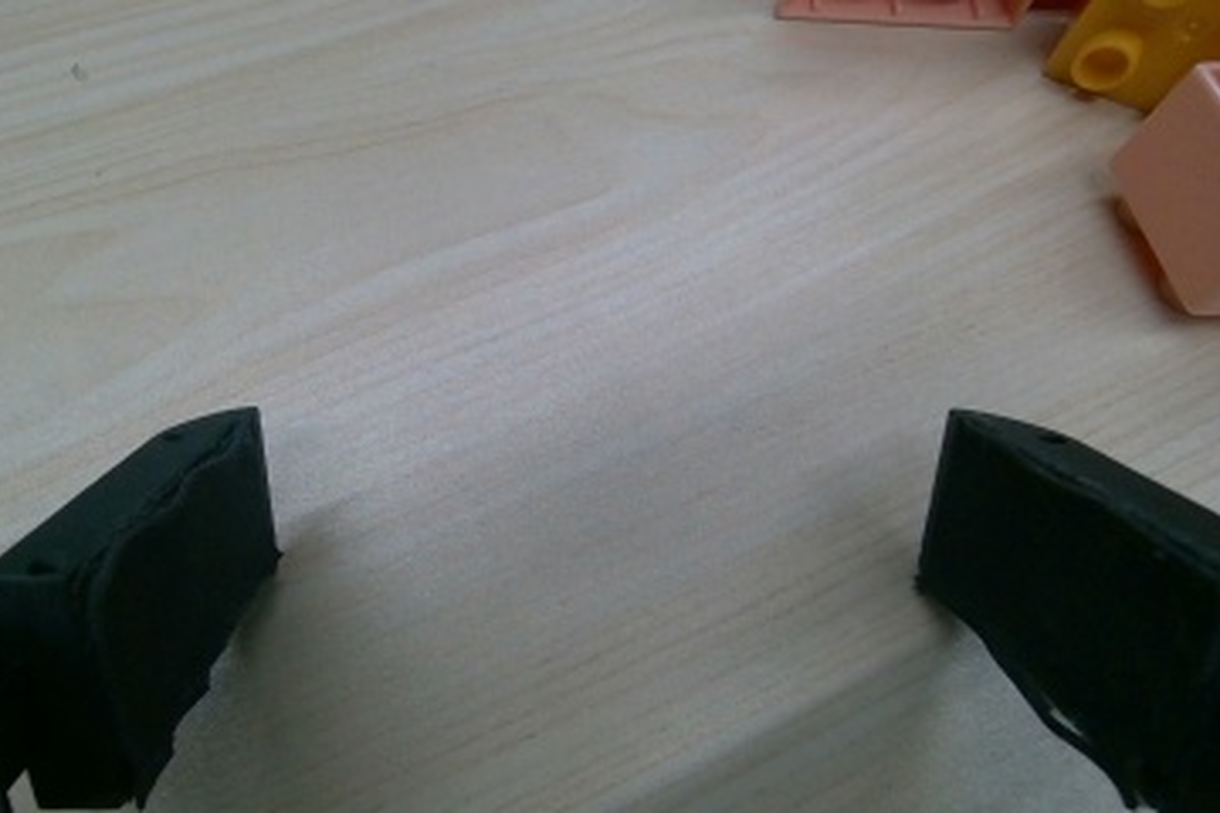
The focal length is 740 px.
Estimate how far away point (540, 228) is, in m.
0.127
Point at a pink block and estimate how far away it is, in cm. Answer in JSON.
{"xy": [1184, 160], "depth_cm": 11.0}
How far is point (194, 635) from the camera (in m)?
0.072
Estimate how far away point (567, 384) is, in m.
0.112
